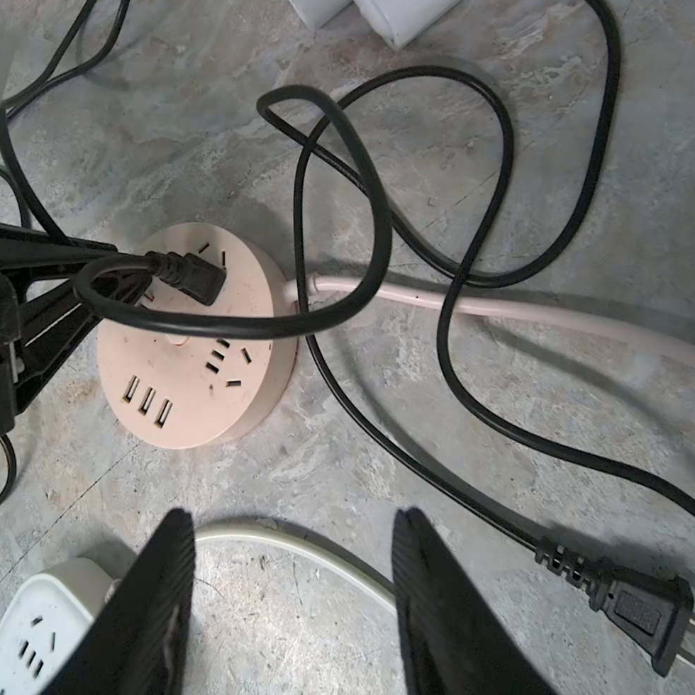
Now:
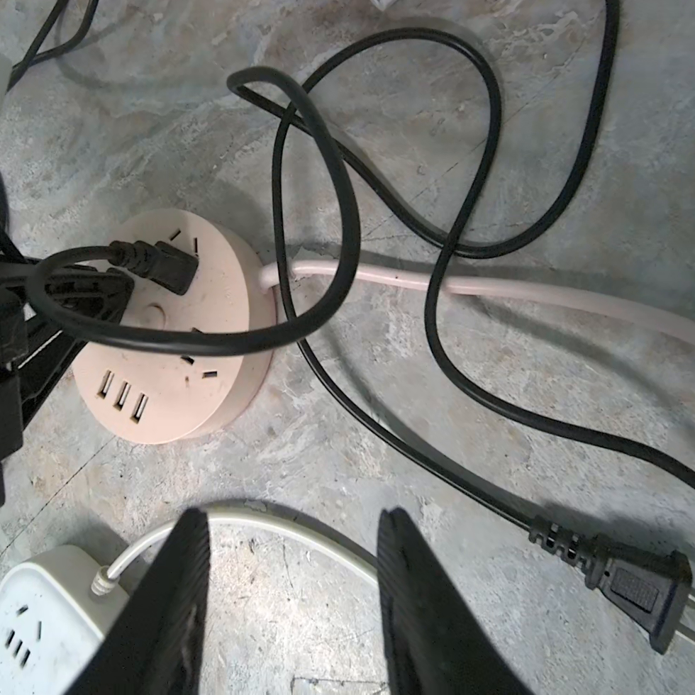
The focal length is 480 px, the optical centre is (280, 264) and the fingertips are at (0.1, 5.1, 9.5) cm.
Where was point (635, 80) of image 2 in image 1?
[636, 122]
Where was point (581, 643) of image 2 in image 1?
[585, 666]
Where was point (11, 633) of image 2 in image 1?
[25, 644]
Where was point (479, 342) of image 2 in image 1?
[486, 368]
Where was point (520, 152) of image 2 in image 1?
[527, 188]
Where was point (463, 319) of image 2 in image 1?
[471, 345]
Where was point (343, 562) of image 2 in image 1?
[353, 581]
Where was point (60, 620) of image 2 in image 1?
[74, 632]
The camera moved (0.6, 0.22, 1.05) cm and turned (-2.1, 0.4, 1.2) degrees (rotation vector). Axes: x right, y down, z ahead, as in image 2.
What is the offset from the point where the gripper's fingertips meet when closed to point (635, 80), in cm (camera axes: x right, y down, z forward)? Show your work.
In image 1: (636, 122)
Lens distortion: small, but non-square pixels can throw off triangulation
Depth by eye: about 20.0 cm
Right of the camera: about 14.8 cm
Down from the camera: about -7.2 cm
Offset = (right, down, depth) - fingertips = (14.8, -7.2, 20.0) - (0.1, 5.1, 9.5) = (14.7, -12.3, 10.5) cm
Between the fingers? no
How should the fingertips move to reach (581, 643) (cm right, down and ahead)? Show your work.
In image 1: (585, 666)
Lens distortion: small, but non-square pixels can throw off triangulation
Depth by eye: about 17.6 cm
Right of the camera: about 11.0 cm
Down from the camera: about 13.0 cm
Offset = (right, down, depth) - fingertips = (11.0, 13.0, 17.6) - (0.1, 5.1, 9.5) = (10.9, 7.9, 8.1) cm
Between the fingers? no
